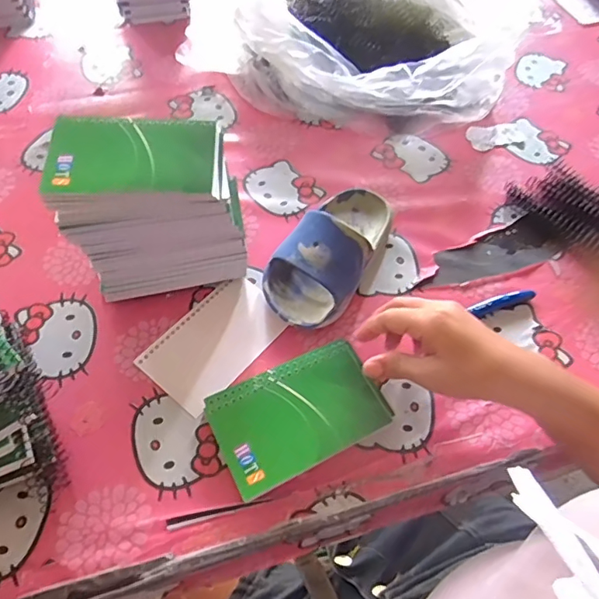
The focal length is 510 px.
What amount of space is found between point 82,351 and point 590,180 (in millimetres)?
579

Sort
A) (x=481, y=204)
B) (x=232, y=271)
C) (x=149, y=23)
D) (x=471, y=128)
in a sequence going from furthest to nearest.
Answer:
(x=149, y=23), (x=471, y=128), (x=481, y=204), (x=232, y=271)

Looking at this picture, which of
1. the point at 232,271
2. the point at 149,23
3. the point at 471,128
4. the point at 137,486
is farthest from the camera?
the point at 149,23

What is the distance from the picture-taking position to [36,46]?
68.6 cm

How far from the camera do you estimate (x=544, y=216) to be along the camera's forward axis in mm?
553

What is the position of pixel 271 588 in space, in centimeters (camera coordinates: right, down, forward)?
(-2.9, 30.3, 53.7)

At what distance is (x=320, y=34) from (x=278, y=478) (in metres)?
0.50

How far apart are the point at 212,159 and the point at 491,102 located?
392mm

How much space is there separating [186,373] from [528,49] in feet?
2.27

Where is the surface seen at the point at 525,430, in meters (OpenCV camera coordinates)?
(0.191, 0.110, 0.433)

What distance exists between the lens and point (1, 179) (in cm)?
56.2

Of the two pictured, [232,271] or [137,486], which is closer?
[137,486]

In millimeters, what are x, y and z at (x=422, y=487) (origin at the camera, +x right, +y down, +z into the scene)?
(97, 149, 406)

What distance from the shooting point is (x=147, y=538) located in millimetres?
377

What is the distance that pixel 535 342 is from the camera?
1.586ft

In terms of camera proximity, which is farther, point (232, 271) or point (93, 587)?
point (232, 271)

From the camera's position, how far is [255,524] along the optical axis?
386 mm

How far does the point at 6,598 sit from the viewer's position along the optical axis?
35.2 centimetres

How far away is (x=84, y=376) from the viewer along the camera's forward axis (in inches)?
17.51

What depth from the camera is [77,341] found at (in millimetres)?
461

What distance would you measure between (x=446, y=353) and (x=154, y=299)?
0.897 ft

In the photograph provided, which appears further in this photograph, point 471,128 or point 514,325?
point 471,128

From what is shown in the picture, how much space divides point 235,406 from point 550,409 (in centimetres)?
23.6
